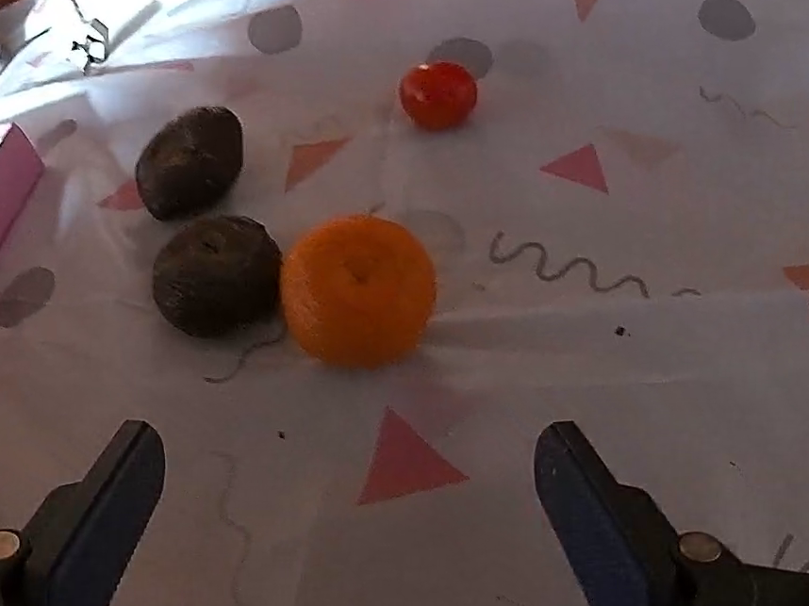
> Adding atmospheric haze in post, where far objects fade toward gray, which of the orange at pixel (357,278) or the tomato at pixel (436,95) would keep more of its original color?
the orange
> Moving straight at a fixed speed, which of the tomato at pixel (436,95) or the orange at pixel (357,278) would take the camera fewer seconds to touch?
the orange
